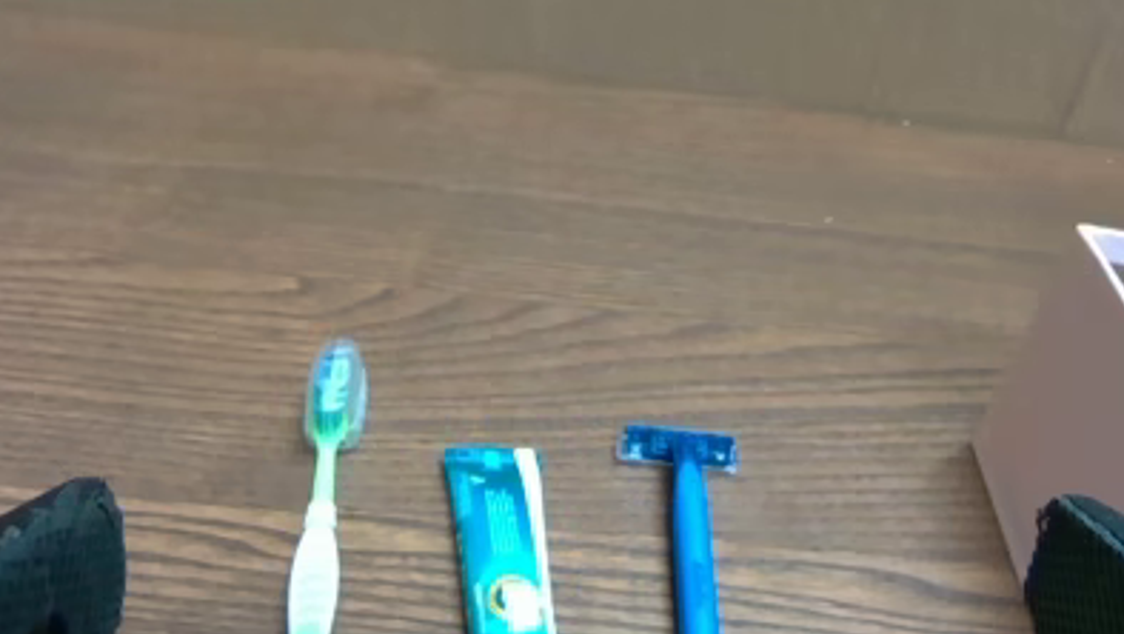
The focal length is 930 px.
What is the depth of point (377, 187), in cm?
46.5
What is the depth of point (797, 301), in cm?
43.2
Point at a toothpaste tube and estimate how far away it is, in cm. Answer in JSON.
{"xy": [497, 484], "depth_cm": 30.1}
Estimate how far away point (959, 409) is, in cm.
38.1
